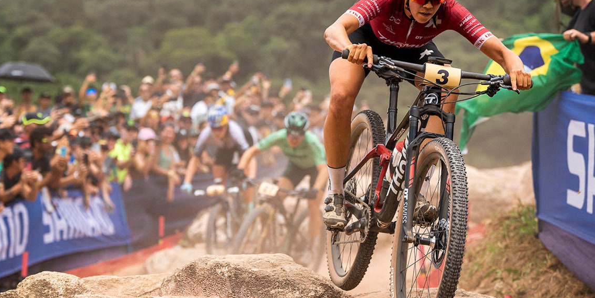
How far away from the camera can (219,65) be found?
4900cm

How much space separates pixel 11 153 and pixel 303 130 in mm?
4153

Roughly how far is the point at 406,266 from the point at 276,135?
6.12 m

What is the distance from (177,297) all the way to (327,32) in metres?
1.93

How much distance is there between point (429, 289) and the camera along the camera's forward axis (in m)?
4.18

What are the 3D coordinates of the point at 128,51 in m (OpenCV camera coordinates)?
(-13.01, -7.51, 49.65)

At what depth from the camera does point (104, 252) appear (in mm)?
10470

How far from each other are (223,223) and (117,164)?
6.86ft

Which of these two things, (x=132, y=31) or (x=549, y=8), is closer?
(x=549, y=8)

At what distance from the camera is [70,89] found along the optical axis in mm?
12293

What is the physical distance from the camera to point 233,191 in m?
9.81

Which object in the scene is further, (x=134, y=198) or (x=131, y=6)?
(x=131, y=6)

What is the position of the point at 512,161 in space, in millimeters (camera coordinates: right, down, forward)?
(12929, 768, 39897)

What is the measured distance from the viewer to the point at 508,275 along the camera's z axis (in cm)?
745

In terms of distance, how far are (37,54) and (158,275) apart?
37.8 meters

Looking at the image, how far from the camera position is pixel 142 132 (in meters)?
11.8

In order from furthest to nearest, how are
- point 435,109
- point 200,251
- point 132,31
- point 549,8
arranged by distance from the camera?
point 132,31, point 549,8, point 200,251, point 435,109

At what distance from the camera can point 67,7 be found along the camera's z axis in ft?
166

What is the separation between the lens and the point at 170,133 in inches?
491

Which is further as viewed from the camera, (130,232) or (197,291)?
(130,232)

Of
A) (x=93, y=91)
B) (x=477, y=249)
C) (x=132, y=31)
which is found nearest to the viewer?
(x=477, y=249)

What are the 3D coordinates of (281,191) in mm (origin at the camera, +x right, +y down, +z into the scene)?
(-229, 612, 9483)

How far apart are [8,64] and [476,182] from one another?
10.8 meters
